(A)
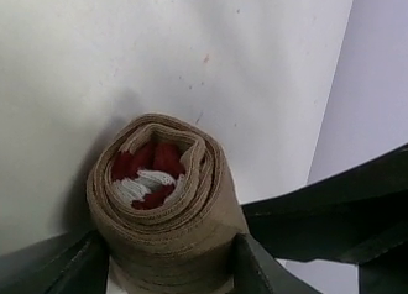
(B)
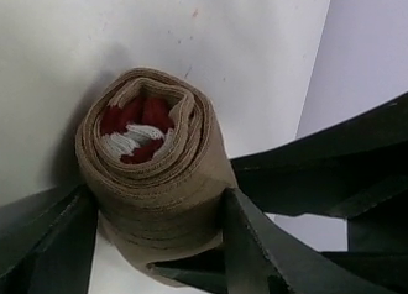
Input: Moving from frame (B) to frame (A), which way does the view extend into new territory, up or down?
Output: up
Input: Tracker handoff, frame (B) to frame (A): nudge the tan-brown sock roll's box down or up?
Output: down
